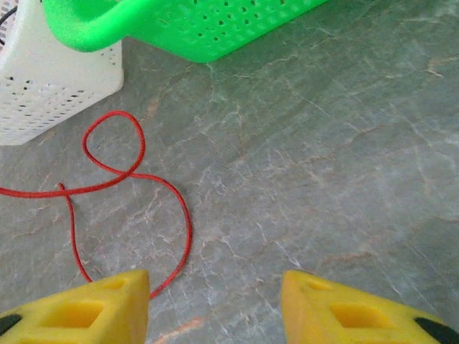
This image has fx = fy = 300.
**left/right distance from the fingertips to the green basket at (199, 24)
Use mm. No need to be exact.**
About 9 mm to the left, I think.

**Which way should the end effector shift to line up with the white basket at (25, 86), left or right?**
The white basket at (25, 86)? left.

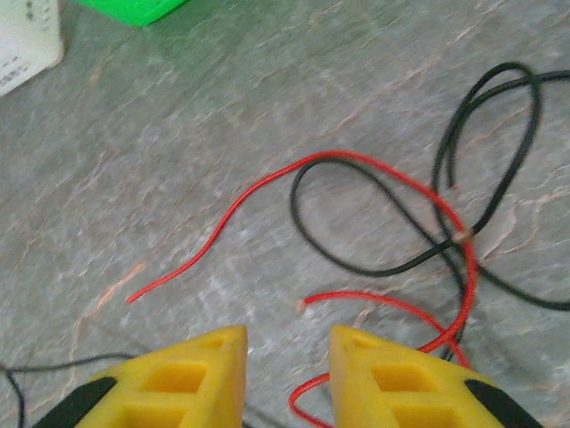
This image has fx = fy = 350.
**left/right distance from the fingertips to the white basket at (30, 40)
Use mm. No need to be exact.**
About 204 mm to the left, I think.

